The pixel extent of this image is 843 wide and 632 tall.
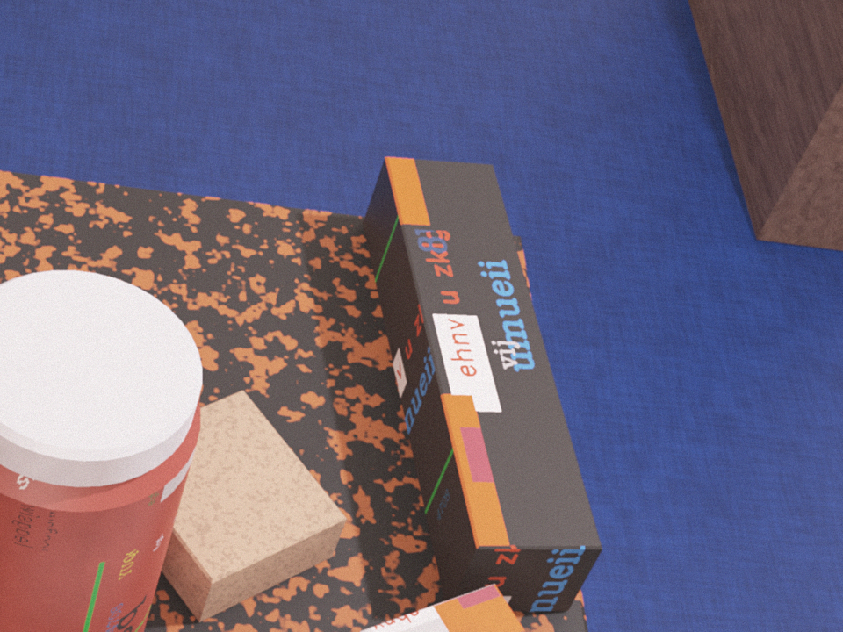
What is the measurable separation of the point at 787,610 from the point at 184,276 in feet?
3.405

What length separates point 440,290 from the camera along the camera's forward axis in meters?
0.692

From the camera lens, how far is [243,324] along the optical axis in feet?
2.323

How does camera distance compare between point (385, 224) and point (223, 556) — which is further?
point (385, 224)

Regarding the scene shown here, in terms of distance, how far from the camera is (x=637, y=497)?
167.8cm

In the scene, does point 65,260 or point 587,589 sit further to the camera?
point 587,589

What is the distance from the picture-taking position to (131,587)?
21.35 inches

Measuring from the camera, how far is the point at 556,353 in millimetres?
1772

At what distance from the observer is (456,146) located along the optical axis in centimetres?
193.4

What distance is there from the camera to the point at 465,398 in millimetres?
660

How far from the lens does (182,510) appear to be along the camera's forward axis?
24.19 inches

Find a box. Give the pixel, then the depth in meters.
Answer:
(245, 513), 0.620 meters

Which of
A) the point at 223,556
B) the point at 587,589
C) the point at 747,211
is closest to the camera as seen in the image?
the point at 223,556

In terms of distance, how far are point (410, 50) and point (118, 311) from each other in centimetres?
152.5

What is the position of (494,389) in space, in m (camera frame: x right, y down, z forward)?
(0.026, 0.026, 0.666)

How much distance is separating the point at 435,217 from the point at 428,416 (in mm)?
87

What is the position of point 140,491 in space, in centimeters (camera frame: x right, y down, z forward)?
(-7.5, 4.6, 50.7)

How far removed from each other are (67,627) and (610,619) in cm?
108.4
